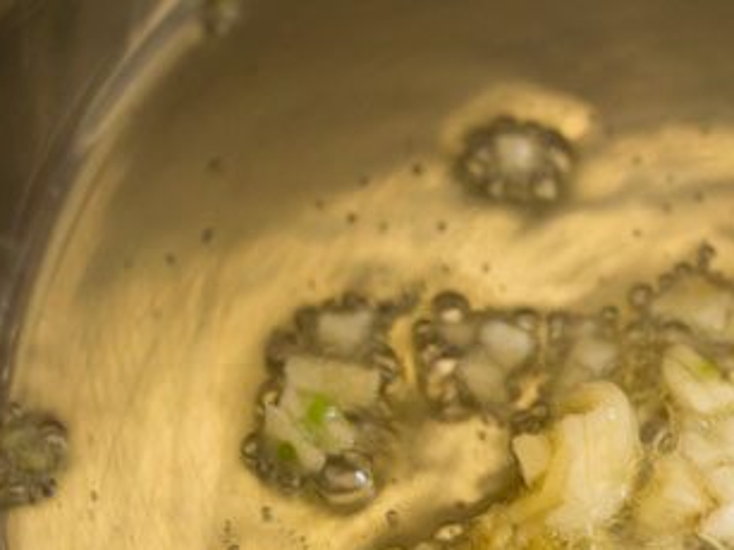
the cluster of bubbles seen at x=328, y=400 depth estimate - 31 centimeters
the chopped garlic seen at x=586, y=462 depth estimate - 30 centimeters
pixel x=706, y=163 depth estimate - 33 centimeters
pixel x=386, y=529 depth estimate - 30 centimeters
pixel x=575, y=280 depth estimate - 32 centimeters
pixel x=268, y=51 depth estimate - 33 centimeters
